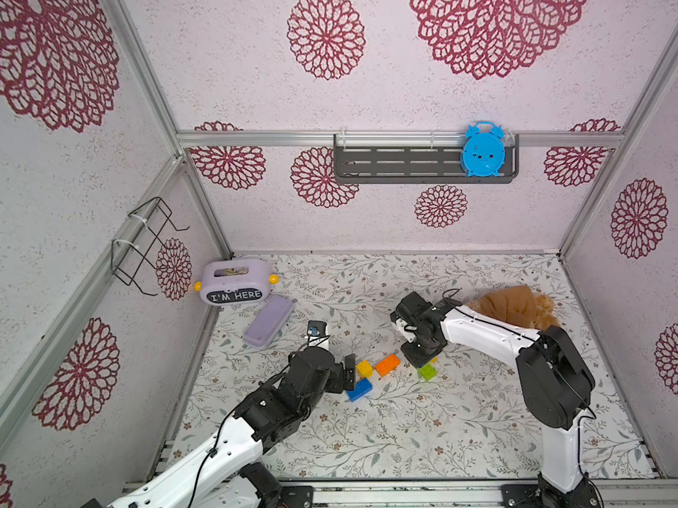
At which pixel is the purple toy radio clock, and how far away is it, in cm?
(241, 280), 104.0 cm
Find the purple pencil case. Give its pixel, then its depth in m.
(264, 327), 1.011 m
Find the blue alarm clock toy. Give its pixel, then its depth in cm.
(482, 151), 90.4 cm
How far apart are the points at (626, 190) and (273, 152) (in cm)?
98.5
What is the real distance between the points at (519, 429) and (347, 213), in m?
0.792
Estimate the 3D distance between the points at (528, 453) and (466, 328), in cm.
41.5
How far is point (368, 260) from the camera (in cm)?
122.6
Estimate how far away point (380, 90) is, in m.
0.868
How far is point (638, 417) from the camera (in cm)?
93.1
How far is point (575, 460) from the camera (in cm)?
60.6
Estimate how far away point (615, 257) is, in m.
1.025
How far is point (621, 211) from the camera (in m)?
0.999
